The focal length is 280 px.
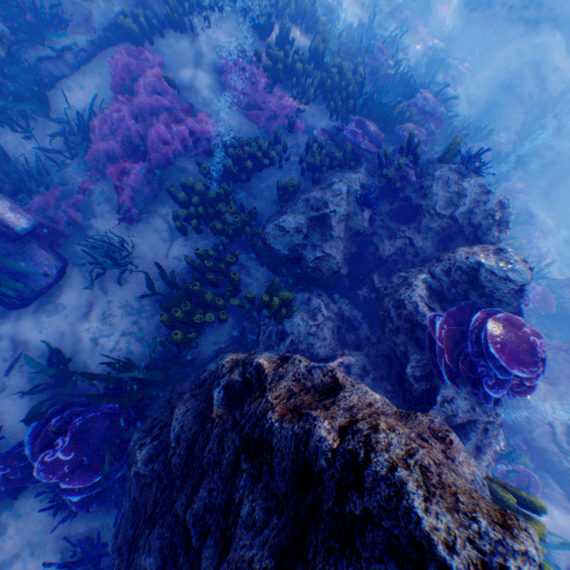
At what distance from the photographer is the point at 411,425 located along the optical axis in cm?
208

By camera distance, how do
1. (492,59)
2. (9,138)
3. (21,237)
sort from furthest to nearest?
(492,59)
(9,138)
(21,237)

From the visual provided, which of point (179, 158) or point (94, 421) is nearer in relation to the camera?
point (94, 421)

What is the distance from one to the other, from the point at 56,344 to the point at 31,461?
2022 mm

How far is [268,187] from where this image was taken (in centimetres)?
672

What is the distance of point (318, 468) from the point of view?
1.52 metres

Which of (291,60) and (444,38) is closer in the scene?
(291,60)

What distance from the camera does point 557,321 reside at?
10141 mm

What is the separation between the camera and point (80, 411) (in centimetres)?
413

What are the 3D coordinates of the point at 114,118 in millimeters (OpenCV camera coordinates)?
(-3862, -3761, 6453)

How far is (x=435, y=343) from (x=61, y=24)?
417 inches

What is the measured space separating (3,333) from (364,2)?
25.0 m

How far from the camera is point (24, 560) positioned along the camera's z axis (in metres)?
3.76

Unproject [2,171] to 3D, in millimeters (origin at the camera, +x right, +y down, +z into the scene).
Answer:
(-5949, -2389, 5996)

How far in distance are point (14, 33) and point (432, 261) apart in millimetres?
9587

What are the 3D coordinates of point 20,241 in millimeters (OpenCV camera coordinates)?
(-4993, -814, 5371)

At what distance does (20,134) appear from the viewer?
666cm

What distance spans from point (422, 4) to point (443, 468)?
23596 millimetres

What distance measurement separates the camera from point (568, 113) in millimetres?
14875

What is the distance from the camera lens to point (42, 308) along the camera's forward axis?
18.9 ft

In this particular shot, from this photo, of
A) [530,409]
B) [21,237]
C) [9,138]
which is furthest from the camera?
[530,409]

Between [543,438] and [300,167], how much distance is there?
9046 mm
